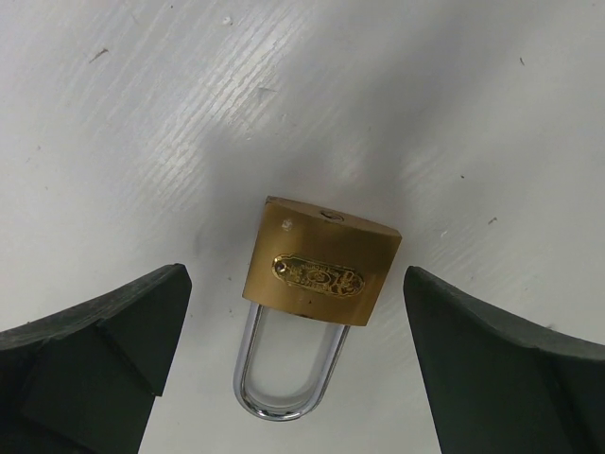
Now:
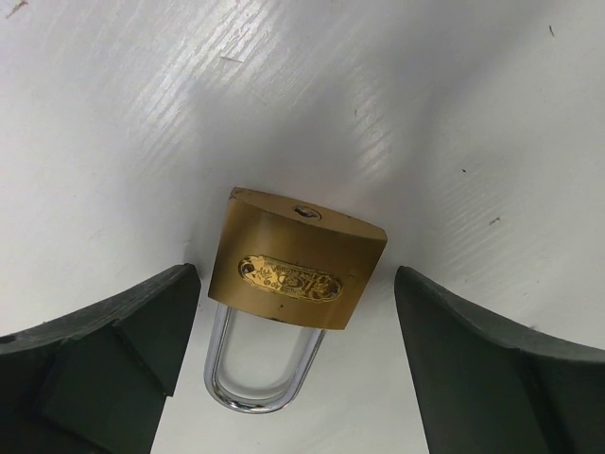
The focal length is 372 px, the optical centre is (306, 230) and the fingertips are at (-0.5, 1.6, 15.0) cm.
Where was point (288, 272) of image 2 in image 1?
[316, 269]
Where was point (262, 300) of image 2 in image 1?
[292, 296]
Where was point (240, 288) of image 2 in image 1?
[273, 286]
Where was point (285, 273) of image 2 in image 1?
[314, 270]
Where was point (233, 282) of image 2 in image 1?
[267, 280]
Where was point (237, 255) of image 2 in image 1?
[271, 255]
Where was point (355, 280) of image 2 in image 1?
[375, 275]
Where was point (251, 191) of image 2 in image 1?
[283, 199]
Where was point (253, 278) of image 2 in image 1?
[285, 276]
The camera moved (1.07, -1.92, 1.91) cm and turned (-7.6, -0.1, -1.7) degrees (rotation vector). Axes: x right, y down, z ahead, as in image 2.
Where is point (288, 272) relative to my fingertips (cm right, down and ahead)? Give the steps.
Match in image 1: (316, 269)
Lens distortion: small
Corrected for the turn = (316, 269) rotated by (7.6, 0.1, 1.7) degrees = (316, 220)
Shift in y = 220 - 272 = -52 px
Pixels from centre = 220 - 230 = -10 px
Depth = (focal length * move down - pixels from centre * move ahead) / shift = (372 * (-1.92) - (-10) * 1.91) / (-52) = (-714.24 - (-19.1)) / (-52) = -695.14 / (-52) = 13.4 cm
Right of the camera = (x - centre x) * depth / focal length = (288 - 306) * 13.4 / 372 = -0.6 cm
Down from the camera = (y - centre y) * depth / focal length = (272 - 230) * 13.4 / 372 = 1.5 cm
From the fingertips = (right, down, depth) - fingertips = (-0.6, 1.5, 13.4) - (-0.5, 1.6, 15.0) = (-0.1, -0.1, -1.6) cm
Between the fingers? maybe
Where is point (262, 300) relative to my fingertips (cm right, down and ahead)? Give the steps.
Match in image 1: (292, 296)
Lens distortion: small
Corrected for the turn = (292, 296) rotated by (7.6, 0.1, 1.7) degrees = (292, 246)
Shift in y = 246 - 300 = -54 px
Pixels from centre = 246 - 230 = 16 px
Depth = (focal length * move down - pixels from centre * move ahead) / shift = (372 * (-1.92) - 16 * 1.91) / (-54) = (-714.24 - 30.56) / (-54) = -744.8 / (-54) = 13.8 cm
Right of the camera = (x - centre x) * depth / focal length = (262 - 306) * 13.8 / 372 = -1.6 cm
Down from the camera = (y - centre y) * depth / focal length = (300 - 230) * 13.8 / 372 = 2.6 cm
From the fingertips = (right, down, depth) - fingertips = (-1.6, 2.6, 13.8) - (-0.5, 1.6, 15.0) = (-1.1, 1.0, -1.2) cm
Between the fingers? yes
